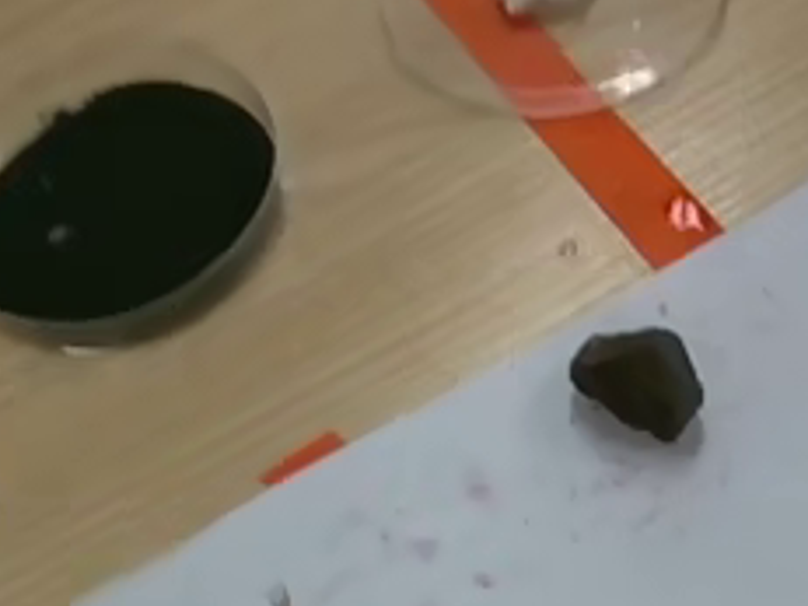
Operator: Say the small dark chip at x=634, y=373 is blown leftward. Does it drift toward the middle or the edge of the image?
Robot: the middle
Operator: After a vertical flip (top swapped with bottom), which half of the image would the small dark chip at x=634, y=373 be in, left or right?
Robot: right
